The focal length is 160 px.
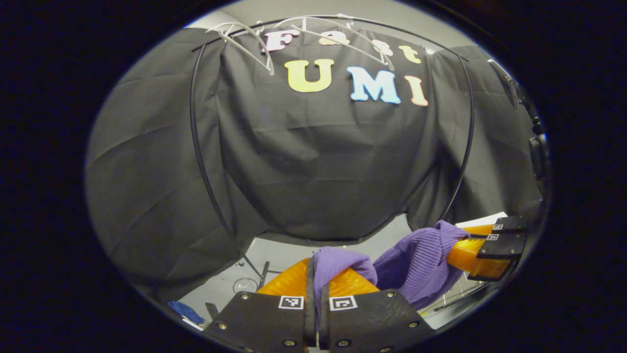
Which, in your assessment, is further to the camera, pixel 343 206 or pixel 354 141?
pixel 343 206

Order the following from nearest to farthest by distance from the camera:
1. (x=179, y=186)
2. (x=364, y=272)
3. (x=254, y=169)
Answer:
(x=364, y=272) < (x=179, y=186) < (x=254, y=169)

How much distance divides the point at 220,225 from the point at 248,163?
0.54 meters

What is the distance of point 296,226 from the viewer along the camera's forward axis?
1138mm

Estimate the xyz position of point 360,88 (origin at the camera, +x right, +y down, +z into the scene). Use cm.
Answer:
(28.2, -62.3, 76.1)

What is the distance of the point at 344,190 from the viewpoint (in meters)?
0.97

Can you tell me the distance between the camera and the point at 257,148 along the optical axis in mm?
882

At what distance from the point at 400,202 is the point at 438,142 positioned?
582 mm

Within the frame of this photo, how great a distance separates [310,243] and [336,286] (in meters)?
1.22

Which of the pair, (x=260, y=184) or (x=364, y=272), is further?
(x=260, y=184)

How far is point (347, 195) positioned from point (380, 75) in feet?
3.01

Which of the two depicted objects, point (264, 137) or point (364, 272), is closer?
point (364, 272)

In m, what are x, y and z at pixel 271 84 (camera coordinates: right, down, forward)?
(-0.252, -0.653, 0.756)

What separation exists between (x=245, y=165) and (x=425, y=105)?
1.29 meters

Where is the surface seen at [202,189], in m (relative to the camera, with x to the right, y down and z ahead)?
(-0.696, 0.068, 0.797)

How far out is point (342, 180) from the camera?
934 mm

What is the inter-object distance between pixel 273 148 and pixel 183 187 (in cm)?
60.8

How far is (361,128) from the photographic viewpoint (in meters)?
0.81

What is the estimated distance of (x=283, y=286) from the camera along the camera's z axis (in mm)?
80

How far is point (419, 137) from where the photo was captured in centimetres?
78.8

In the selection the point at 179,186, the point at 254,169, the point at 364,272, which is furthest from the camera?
the point at 254,169

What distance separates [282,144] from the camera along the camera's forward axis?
0.85 m

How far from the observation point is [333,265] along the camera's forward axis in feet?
0.35
